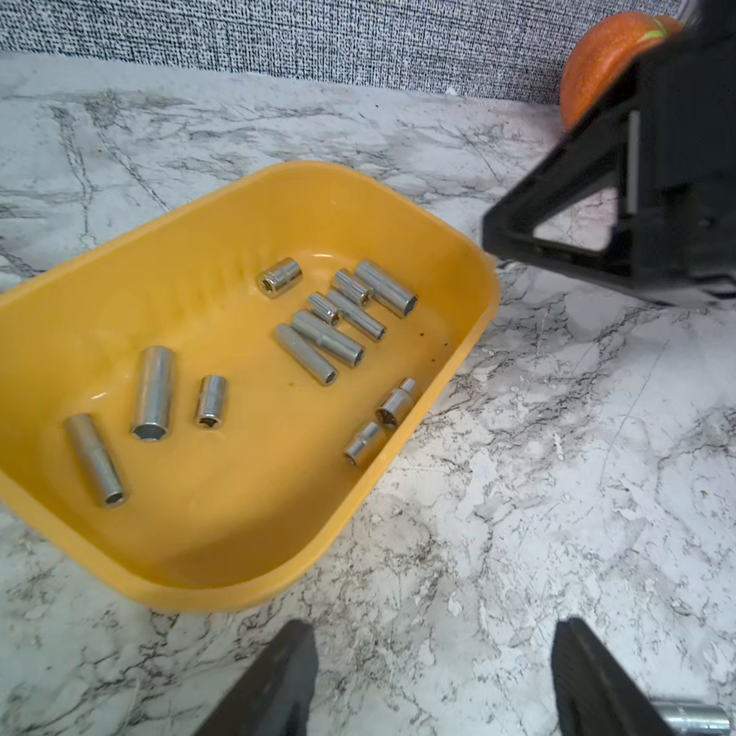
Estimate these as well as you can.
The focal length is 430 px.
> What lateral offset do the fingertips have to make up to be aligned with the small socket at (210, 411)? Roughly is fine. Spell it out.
Left four inches.
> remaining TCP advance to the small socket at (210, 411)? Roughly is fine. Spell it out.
Five inches.
